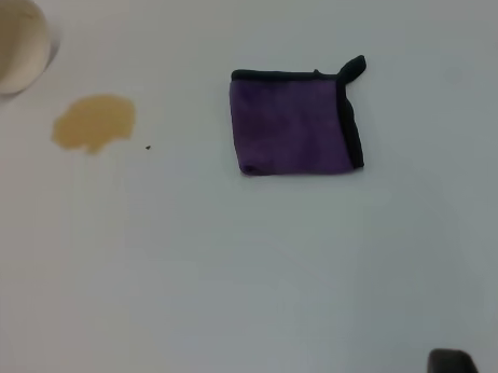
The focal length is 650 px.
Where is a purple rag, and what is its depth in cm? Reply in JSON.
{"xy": [291, 118], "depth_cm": 60.0}
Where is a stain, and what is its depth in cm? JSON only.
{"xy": [95, 121], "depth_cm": 60.8}
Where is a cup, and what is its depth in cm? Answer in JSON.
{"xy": [21, 40], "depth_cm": 64.2}
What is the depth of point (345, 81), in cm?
63.6
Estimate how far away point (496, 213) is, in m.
0.561
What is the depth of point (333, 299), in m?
0.516
